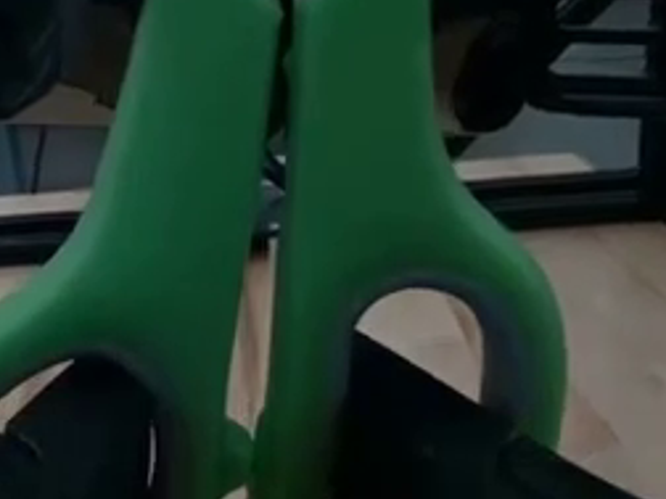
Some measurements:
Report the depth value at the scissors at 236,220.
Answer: Roughly 8.4 cm
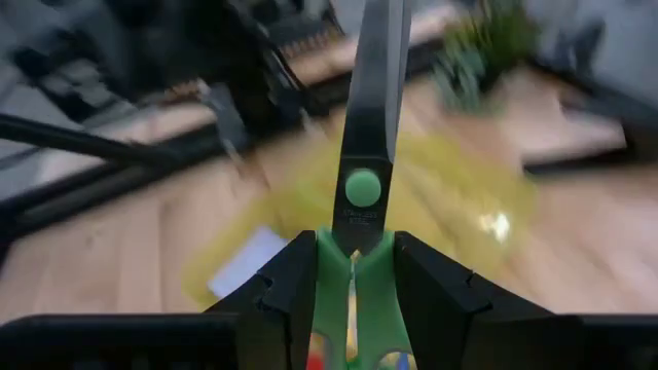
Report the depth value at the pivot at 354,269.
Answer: Roughly 9.9 cm
